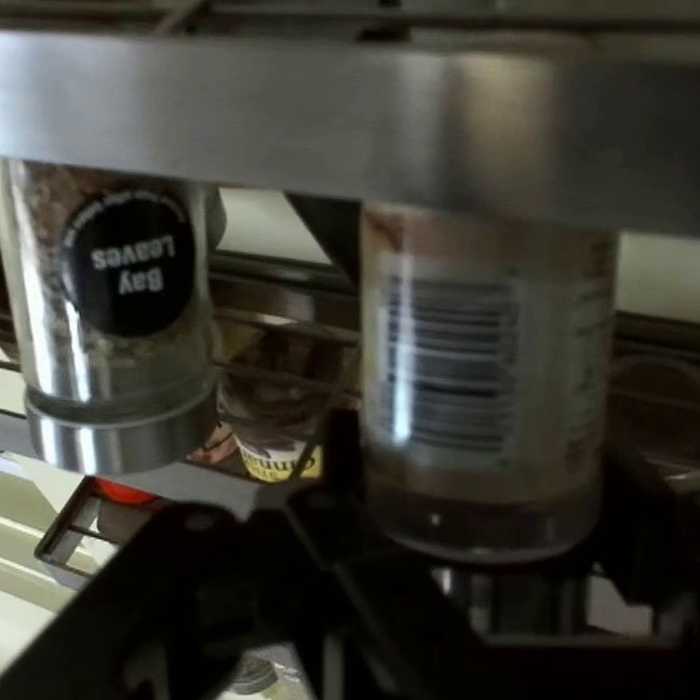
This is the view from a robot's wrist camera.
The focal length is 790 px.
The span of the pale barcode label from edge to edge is 0.02 metres.
